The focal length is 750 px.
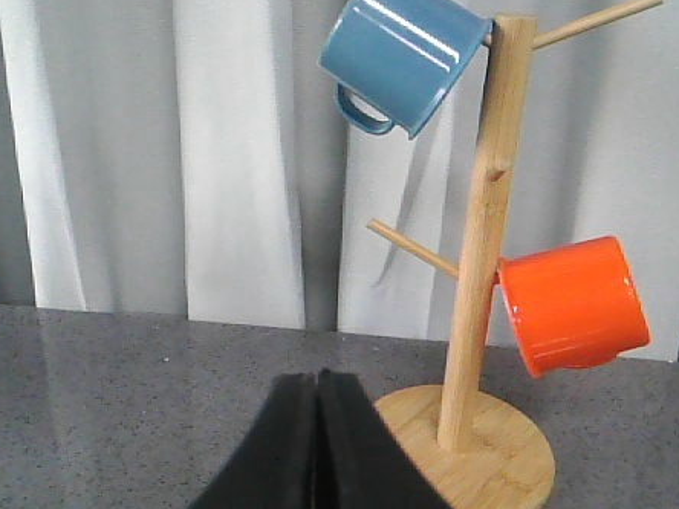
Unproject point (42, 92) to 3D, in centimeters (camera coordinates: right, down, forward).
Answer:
(-22.7, -12.4, 56.9)

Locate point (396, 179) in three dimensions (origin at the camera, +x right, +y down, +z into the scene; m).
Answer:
(0.043, -0.057, 0.570)

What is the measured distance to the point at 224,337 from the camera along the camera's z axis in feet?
2.070

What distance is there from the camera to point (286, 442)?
0.090 m

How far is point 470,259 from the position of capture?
439 mm

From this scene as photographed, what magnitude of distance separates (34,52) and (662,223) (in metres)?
0.481

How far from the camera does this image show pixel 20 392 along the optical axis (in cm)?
55.3

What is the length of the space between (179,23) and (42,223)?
20.9cm

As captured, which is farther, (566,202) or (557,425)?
(566,202)

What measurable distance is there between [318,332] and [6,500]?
0.902ft

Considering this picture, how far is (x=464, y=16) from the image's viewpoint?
379 mm

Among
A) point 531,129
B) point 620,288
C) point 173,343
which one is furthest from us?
point 173,343

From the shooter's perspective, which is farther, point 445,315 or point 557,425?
point 445,315

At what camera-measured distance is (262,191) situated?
1.951 ft

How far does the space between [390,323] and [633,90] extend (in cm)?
25.9

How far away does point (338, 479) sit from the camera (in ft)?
0.274

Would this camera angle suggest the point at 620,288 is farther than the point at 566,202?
No

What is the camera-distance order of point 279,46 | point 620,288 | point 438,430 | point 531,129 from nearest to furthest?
point 620,288, point 438,430, point 279,46, point 531,129

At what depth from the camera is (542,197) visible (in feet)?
1.995

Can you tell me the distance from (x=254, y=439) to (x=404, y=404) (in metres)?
0.460

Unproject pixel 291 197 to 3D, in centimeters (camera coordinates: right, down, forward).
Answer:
(-3.8, -4.5, 59.7)

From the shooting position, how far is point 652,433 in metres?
0.545

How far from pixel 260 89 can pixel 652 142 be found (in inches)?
11.11
